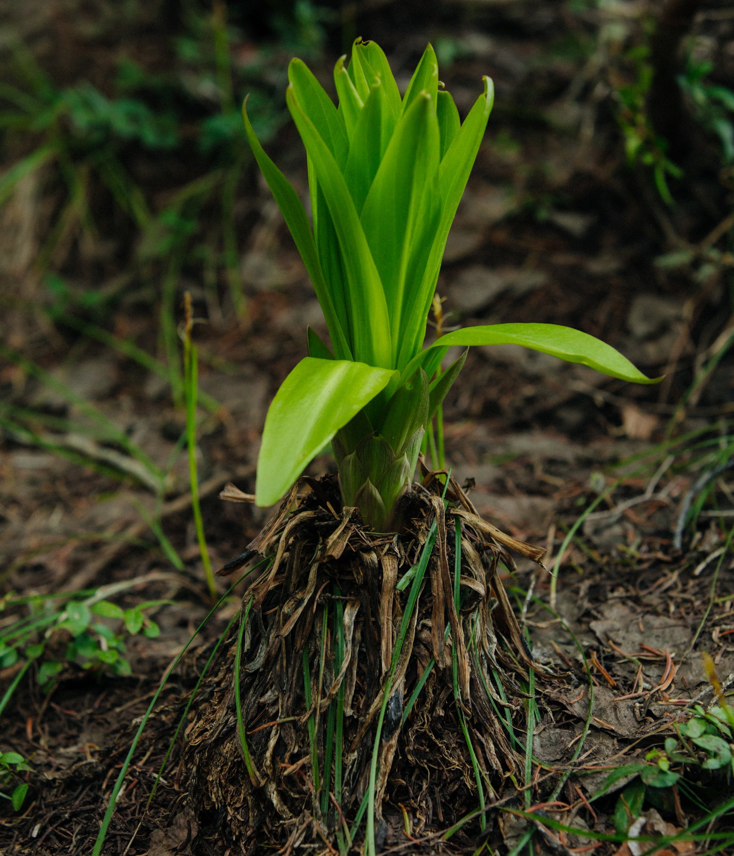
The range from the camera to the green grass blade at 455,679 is 0.322m.
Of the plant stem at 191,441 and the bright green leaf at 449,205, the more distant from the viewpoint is the plant stem.
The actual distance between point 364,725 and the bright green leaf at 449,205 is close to 0.195m.
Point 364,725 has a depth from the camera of 0.313m.
